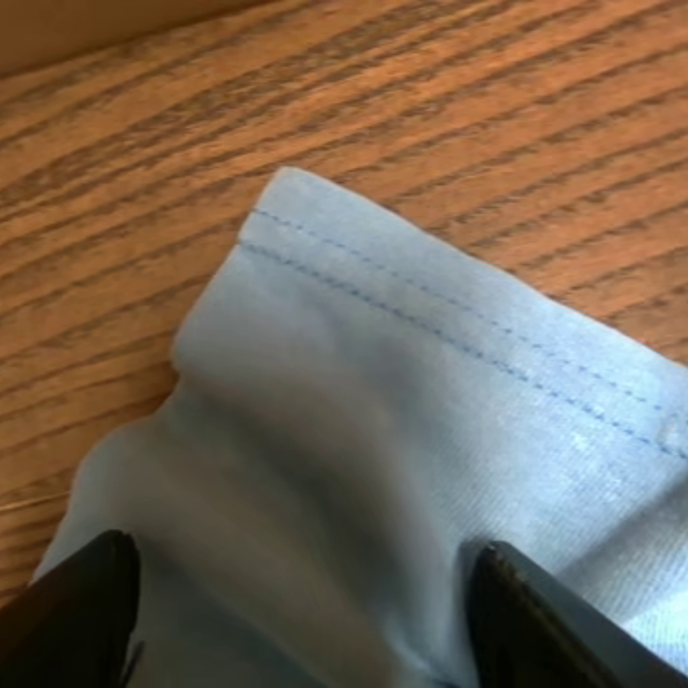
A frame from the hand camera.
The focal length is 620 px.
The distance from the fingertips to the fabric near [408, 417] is 0.029 meters.
